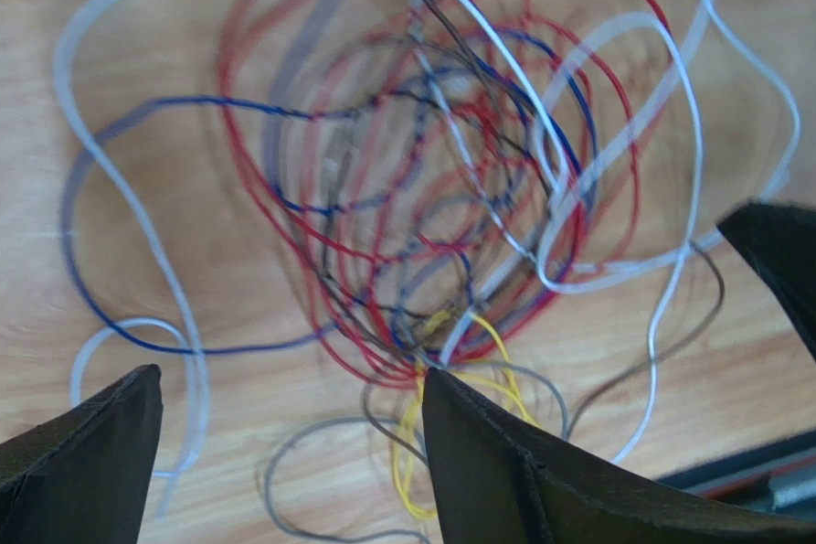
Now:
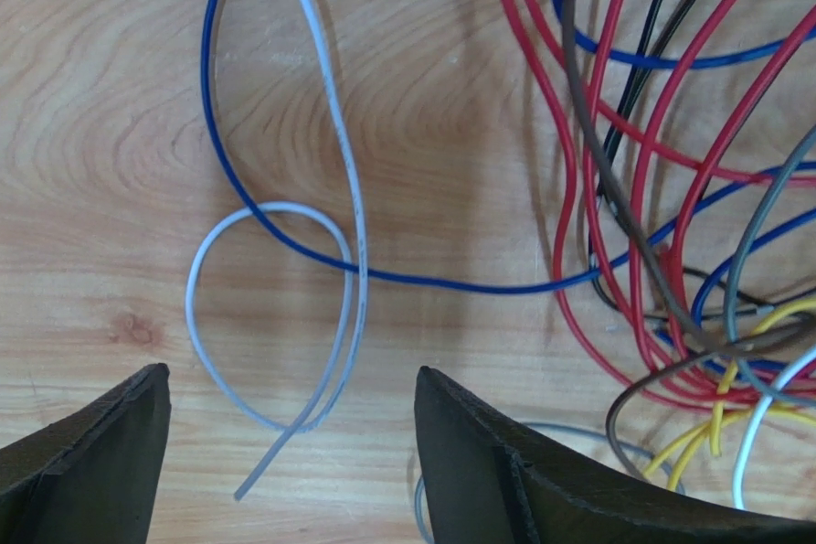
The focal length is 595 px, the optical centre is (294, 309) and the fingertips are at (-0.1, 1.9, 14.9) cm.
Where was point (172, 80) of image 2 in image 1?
[38, 252]
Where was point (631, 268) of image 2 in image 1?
[353, 315]
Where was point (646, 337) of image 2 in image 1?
[369, 352]
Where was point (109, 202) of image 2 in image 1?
out of view
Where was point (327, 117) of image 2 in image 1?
[153, 260]
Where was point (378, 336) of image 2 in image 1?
[216, 392]
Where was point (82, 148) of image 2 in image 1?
out of view
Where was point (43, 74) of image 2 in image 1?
out of view
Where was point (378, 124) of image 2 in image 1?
[189, 259]
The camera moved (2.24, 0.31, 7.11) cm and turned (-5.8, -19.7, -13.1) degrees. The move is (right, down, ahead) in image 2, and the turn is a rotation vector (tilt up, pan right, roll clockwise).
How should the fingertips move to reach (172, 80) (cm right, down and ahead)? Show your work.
Same point in image 1: (38, 252)
Lens distortion: small
Corrected for the turn = (38, 252) rotated by (5.8, 19.7, 13.1) degrees = (277, 166)
Disparity in x = 277 - 172 = 105 px
Pixels from centre = 277 - 294 = -17 px
Depth = (focal length * move right - pixels from centre * move ahead) / disparity = (595 * 2.24 - (-17) * 7.11) / 105 = (1332.8 - (-120.87)) / 105 = 1453.67 / 105 = 13.8 cm
Right of the camera = (x - centre x) * depth / focal length = (172 - 294) * 13.8 / 595 = -2.8 cm
Down from the camera = (y - centre y) * depth / focal length = (80 - 309) * 13.8 / 595 = -5.3 cm
Offset = (right, down, depth) - fingertips = (-2.8, -5.3, 13.8) - (-0.1, 1.9, 14.9) = (-2.7, -7.2, -1.1) cm
Between the fingers? no
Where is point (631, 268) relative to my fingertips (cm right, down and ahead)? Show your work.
Same point in image 1: (353, 315)
Lens distortion: small
Corrected for the turn = (353, 315) rotated by (5.8, 19.7, 13.1) degrees = (579, 292)
Disparity in x = 579 - 631 = -52 px
Pixels from centre = 579 - 294 = 285 px
Depth = (focal length * move right - pixels from centre * move ahead) / disparity = (595 * 2.24 - 285 * 7.11) / (-52) = (1332.8 - 2026.35) / (-52) = -693.55 / (-52) = 13.3 cm
Right of the camera = (x - centre x) * depth / focal length = (631 - 294) * 13.3 / 595 = 7.5 cm
Down from the camera = (y - centre y) * depth / focal length = (268 - 309) * 13.3 / 595 = -0.9 cm
Offset = (right, down, depth) - fingertips = (7.5, -0.9, 13.3) - (-0.1, 1.9, 14.9) = (7.6, -2.8, -1.6) cm
Between the fingers? no
